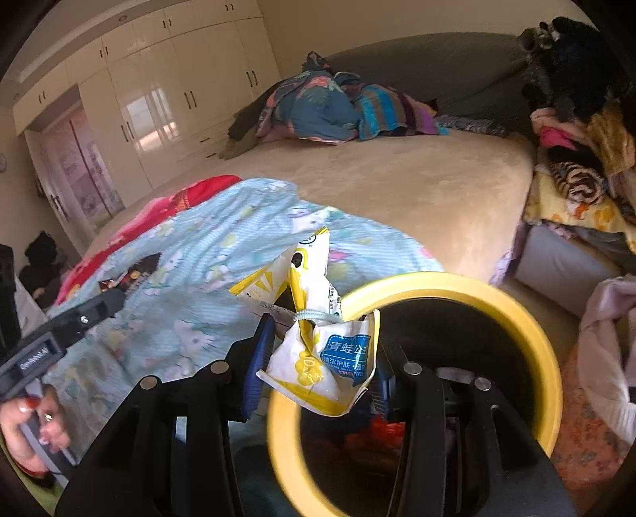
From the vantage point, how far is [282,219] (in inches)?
18.25

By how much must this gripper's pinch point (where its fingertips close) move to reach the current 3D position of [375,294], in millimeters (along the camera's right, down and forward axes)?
(56, -5, 100)

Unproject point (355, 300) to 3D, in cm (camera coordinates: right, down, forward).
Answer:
(3.6, 3.7, 22.6)

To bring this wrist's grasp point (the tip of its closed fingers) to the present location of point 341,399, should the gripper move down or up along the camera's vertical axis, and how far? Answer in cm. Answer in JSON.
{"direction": "down", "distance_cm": 1.8}

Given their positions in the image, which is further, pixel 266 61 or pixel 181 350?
pixel 266 61

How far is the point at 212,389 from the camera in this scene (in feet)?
0.21

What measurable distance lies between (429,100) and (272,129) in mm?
1054

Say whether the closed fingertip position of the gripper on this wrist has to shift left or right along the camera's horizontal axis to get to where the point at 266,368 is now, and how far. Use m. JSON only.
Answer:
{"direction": "left", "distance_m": 0.021}

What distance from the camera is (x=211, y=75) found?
203.1 cm

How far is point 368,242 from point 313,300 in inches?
10.96

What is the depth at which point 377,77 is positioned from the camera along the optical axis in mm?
1335

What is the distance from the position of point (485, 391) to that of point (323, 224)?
398 mm

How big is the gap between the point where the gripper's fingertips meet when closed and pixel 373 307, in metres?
0.12

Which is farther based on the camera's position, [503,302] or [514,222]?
[514,222]

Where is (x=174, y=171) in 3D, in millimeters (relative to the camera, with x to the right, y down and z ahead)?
(-1638, -1036, 2343)

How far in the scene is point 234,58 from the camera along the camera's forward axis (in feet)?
6.75

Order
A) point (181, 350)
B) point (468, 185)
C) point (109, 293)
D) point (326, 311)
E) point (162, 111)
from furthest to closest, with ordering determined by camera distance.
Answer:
point (162, 111), point (468, 185), point (181, 350), point (109, 293), point (326, 311)

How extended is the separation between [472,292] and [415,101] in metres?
1.09

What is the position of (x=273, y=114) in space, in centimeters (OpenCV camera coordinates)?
(-27.0, -91.8, 131.7)

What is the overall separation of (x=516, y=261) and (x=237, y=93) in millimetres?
3101

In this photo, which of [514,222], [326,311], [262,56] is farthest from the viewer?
[262,56]

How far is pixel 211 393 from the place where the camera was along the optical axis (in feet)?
0.20

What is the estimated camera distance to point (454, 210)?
0.43m

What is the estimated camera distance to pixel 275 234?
45.2 centimetres

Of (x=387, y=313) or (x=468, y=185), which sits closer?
(x=387, y=313)

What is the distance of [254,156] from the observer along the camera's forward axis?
1.27 m

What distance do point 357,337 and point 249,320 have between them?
25.1cm
